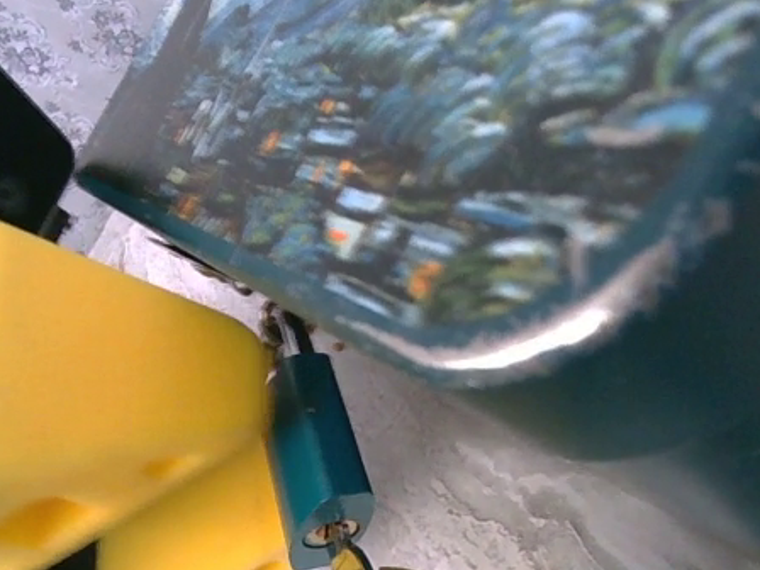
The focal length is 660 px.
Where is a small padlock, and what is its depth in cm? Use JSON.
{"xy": [321, 479], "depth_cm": 8.6}
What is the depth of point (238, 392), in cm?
8.2
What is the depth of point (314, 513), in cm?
8.6
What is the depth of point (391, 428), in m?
0.18
